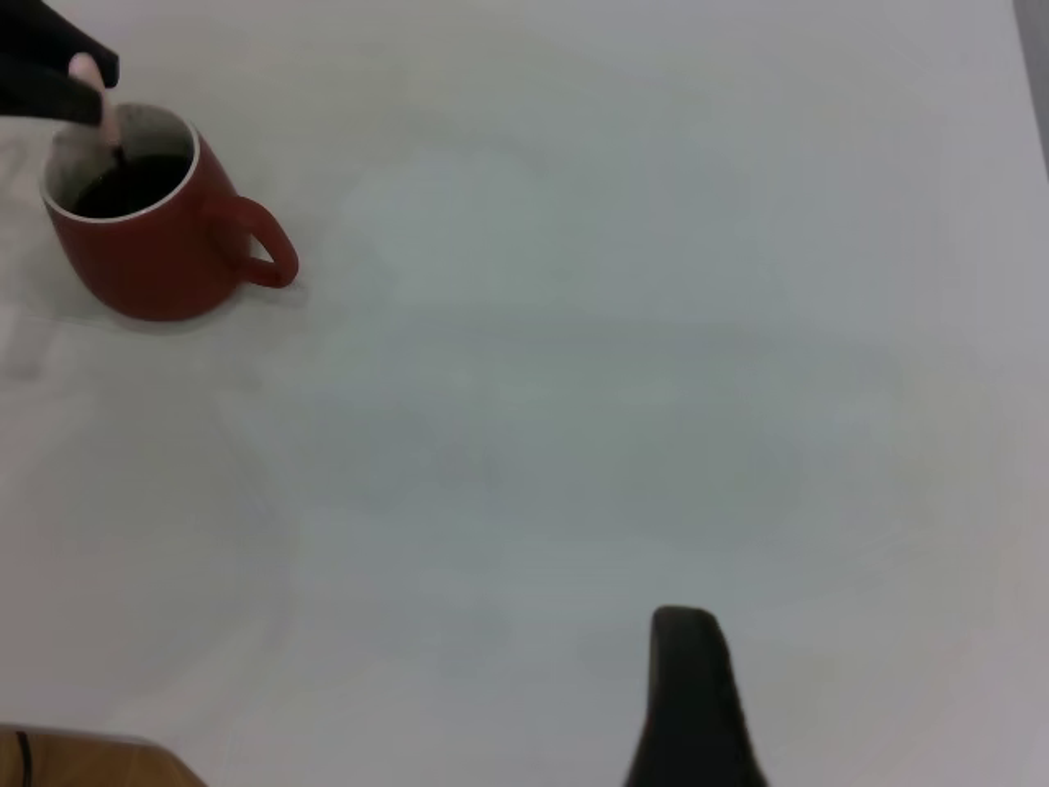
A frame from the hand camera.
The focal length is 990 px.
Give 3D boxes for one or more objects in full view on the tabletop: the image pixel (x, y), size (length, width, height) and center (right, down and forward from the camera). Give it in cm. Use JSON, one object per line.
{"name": "red mug", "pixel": [181, 256], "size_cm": [11.5, 8.5, 9.1], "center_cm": [-19.0, -9.7, 55.0]}

